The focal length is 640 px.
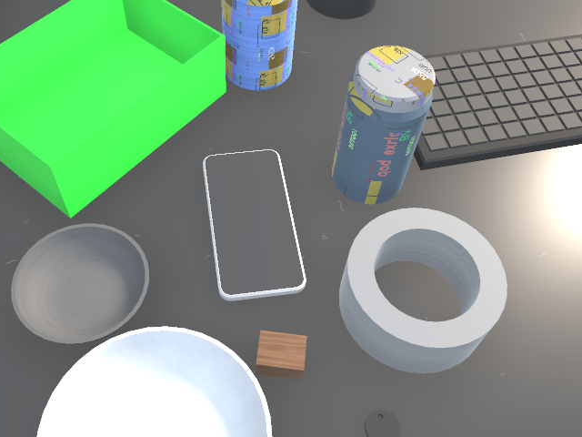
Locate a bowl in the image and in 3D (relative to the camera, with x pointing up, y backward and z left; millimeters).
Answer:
(80, 283), at (-50, -487, 163)

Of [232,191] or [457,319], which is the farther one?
[232,191]

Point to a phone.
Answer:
(252,226)

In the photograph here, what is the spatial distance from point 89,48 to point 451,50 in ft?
1.21

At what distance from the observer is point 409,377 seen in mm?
469

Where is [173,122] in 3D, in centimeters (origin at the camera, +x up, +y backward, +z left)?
(8.6, -57.0, 10.6)

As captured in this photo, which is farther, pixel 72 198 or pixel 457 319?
pixel 72 198

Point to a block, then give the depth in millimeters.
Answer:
(281,355), 449 millimeters

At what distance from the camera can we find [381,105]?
1.490 feet

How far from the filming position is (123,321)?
0.45 metres

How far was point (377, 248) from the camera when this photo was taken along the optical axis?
47.3 cm

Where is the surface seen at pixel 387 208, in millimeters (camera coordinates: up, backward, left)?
(8, -552, -83)

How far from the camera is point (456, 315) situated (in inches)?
19.69

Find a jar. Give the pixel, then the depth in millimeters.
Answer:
(382, 123), 464 millimeters

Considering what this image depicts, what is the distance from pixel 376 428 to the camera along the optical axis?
0.44 m

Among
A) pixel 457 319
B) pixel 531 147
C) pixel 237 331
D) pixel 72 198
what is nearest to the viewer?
pixel 457 319

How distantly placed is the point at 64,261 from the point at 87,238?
0.03 metres

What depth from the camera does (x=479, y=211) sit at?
55.7 cm

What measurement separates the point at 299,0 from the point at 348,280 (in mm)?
374

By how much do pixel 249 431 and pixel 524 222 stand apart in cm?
29.5

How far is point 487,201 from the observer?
1.850 feet
